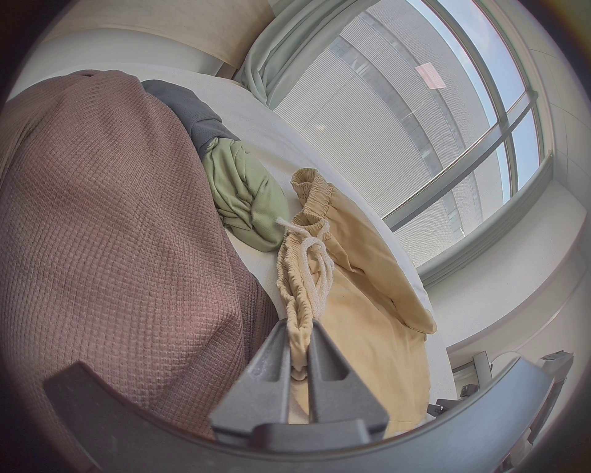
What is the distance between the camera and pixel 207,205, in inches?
It's 3.9 in away.
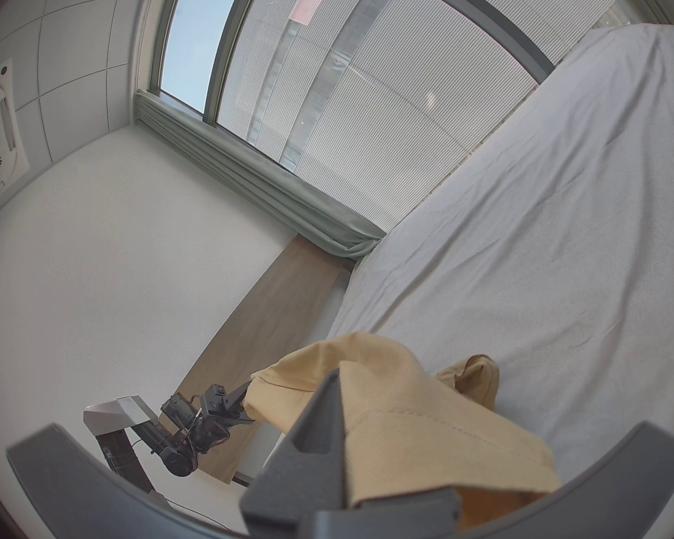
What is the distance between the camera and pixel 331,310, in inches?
It's 53.1 in away.
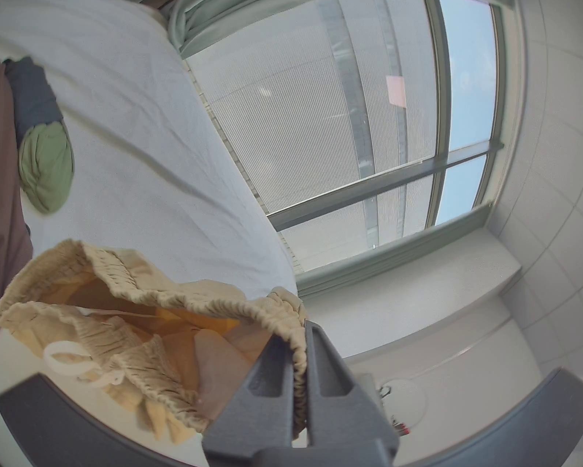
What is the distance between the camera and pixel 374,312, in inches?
It's 74.1 in away.
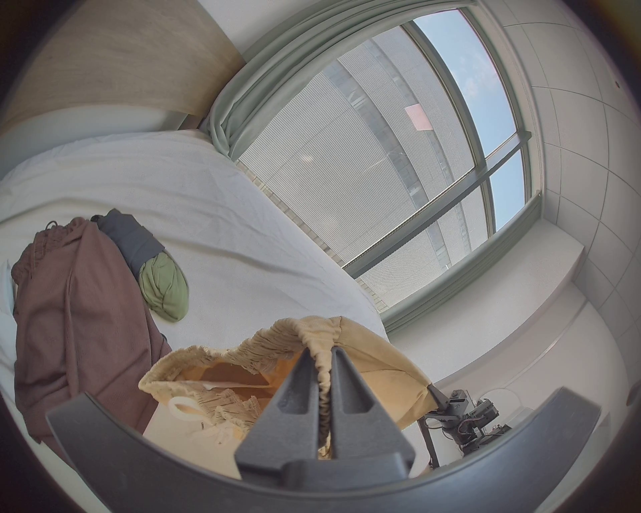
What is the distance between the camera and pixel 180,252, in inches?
It's 13.8 in away.
